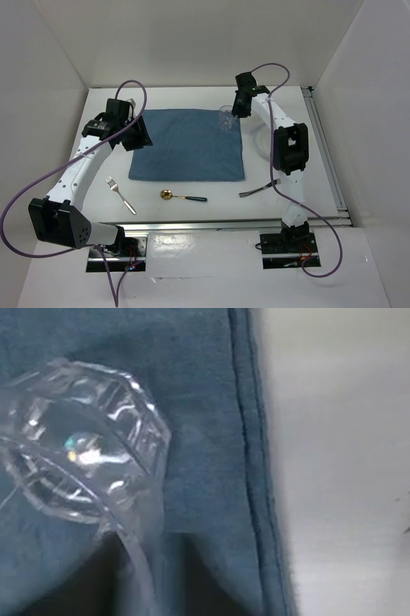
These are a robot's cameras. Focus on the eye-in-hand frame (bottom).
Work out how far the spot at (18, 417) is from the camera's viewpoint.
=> About 20.9 cm.
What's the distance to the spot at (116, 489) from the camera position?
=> About 21.2 cm.
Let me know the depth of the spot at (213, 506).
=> About 21.6 cm.
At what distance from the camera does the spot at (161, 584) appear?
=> About 22.7 cm.
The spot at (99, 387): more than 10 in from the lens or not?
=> No.
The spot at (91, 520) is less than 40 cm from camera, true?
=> Yes.
